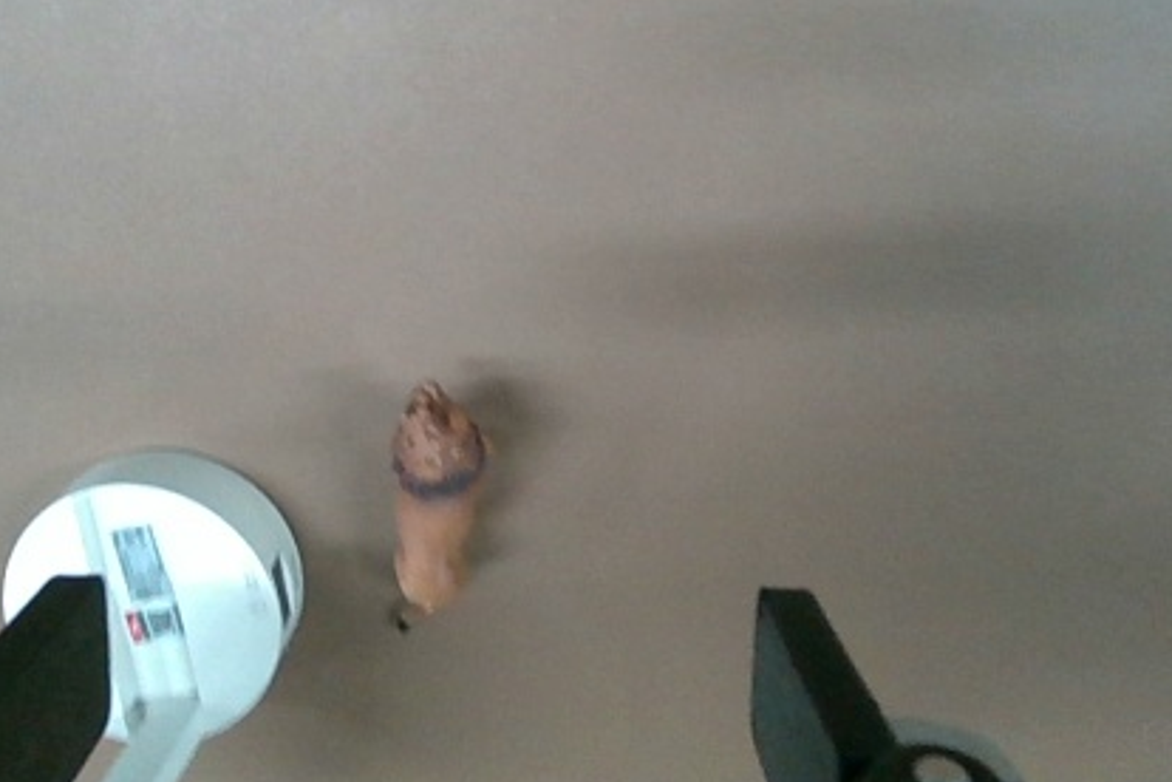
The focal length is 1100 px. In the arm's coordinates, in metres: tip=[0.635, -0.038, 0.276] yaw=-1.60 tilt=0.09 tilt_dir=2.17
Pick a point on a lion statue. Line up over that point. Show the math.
Lion statue: at (434, 497)
Spot straight below the gripper: (529, 288)
Gap right in the image: about -0.031 m
Gap up in the image: about -0.063 m
Image right, in the arm's axes = (cos(yaw), sin(yaw)) = (cos(-1.60), sin(-1.60)) = (-0.029, -1.000)
Image up, in the arm's axes = (-sin(yaw), cos(yaw)) = (1.000, -0.029)
Move = gap right * image right + gap up * image up = -0.031 * (-0.029, -1.000) + (-0.063) * (1.000, -0.029) = (-0.062, 0.033) m
New position = tip + move = (0.635, -0.038) + (-0.062, 0.033) = (0.573, -0.005) m
Length of the move = sqrt((-0.062)^2 + 0.033^2) = 0.070 m
Lined up before moving (within 0.02 m)? 0.070 >= 0.02, so no
